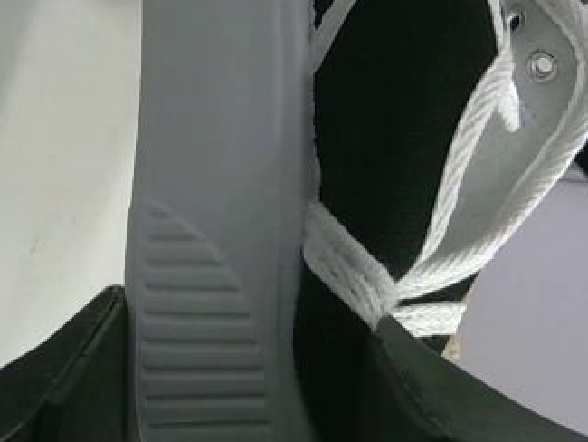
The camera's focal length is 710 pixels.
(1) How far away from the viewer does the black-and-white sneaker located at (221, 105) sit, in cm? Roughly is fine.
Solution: about 13 centimetres
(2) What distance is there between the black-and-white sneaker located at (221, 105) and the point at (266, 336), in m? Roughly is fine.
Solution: about 0.04 metres
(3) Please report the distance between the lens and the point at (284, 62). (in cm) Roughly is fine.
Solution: about 13 centimetres
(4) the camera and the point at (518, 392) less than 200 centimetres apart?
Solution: yes
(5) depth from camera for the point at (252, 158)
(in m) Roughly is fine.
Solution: about 0.13 metres
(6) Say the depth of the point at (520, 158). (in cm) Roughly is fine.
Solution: about 18 centimetres
